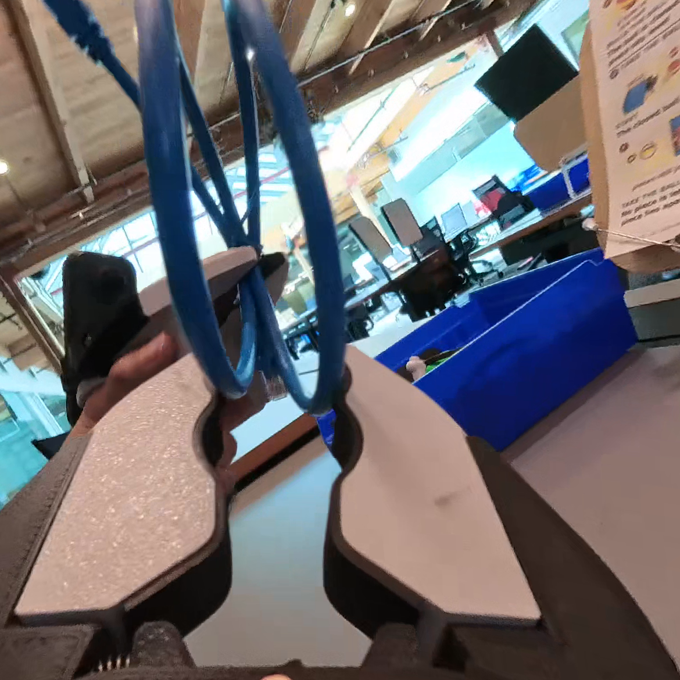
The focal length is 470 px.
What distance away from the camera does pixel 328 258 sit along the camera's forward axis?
90mm

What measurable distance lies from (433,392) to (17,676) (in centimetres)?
37.7

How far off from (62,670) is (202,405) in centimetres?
5.5

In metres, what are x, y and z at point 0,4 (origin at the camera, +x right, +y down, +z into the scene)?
(-2.086, -2.022, 2.800)

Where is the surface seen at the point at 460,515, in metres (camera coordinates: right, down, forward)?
(0.019, 0.030, 0.078)

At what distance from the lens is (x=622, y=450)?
355 millimetres

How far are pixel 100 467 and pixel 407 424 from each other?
0.06m

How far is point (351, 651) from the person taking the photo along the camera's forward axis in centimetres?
28.7

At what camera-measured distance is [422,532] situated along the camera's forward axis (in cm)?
7.4

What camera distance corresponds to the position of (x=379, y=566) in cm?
6.7

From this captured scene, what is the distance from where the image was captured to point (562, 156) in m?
1.99

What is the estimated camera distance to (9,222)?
4.35 metres

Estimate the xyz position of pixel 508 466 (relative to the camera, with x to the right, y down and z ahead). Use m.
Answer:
(0.030, 0.025, 0.090)

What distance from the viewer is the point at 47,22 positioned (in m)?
3.13

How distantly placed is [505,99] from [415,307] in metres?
1.94

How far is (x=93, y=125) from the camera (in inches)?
169.87
